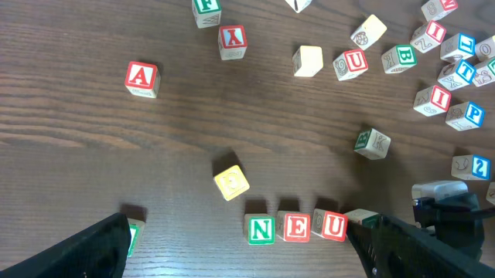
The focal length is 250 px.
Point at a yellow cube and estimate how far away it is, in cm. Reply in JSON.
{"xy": [308, 56], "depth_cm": 32.1}
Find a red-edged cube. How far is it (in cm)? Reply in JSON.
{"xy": [292, 230], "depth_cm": 28.3}
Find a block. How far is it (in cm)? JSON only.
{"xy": [143, 78], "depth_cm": 27.7}
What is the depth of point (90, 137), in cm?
28.5
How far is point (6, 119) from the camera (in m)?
0.27
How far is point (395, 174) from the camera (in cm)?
35.4
